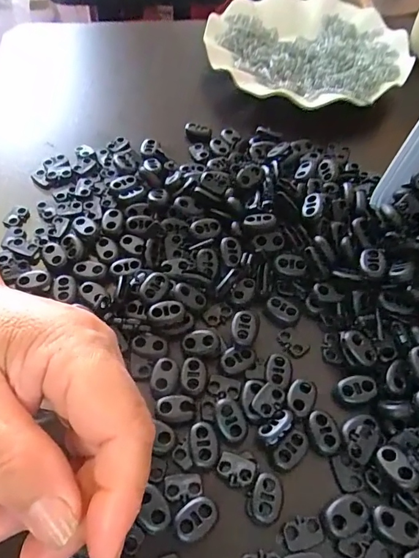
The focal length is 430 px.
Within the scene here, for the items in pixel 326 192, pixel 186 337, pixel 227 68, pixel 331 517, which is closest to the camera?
pixel 331 517

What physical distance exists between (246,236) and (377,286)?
0.270 ft

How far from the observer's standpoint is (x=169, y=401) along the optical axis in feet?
0.708

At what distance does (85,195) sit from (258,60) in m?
0.202

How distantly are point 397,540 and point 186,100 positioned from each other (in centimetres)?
47.3

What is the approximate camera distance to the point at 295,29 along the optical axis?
0.453m

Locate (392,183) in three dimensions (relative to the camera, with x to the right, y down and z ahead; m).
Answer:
(0.109, -0.057, 0.259)

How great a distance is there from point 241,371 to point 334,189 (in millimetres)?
142

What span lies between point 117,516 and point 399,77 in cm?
39.4

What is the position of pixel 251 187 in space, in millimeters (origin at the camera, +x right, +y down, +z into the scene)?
(28, -61, 287)

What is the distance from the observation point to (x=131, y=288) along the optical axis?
0.250 m

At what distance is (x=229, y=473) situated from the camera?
7.85 inches

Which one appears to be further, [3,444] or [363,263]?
[363,263]

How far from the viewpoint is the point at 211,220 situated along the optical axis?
27.6 cm

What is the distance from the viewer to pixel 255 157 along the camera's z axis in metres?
0.317

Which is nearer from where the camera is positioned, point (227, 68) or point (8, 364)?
point (8, 364)

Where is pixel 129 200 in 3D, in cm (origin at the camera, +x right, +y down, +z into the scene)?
(-5.5, -5.4, 28.9)

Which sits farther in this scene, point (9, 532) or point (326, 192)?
point (326, 192)

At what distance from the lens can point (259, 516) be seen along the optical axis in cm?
19.1

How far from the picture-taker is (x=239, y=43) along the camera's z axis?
397 mm

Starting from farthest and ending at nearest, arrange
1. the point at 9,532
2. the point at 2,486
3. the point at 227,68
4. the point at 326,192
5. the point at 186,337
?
the point at 227,68 → the point at 326,192 → the point at 186,337 → the point at 9,532 → the point at 2,486

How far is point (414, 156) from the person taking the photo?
0.818ft

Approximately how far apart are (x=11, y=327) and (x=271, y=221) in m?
0.174
